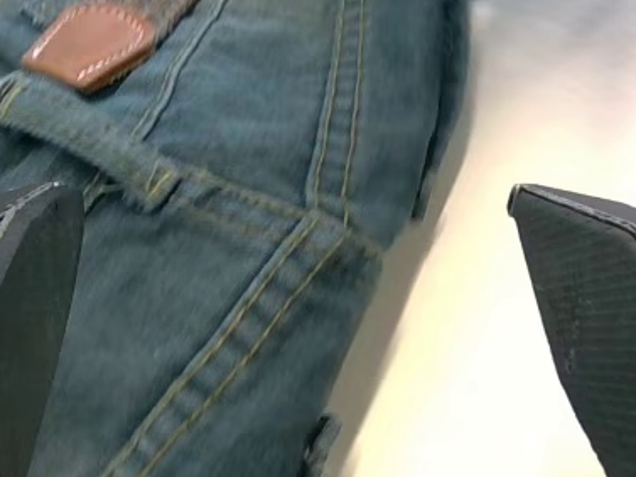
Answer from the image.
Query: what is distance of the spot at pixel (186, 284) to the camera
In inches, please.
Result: 5.9 inches, roughly.
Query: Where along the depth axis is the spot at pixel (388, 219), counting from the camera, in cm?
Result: 17.1 centimetres.
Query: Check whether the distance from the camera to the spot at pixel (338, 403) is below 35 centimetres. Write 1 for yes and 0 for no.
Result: 1
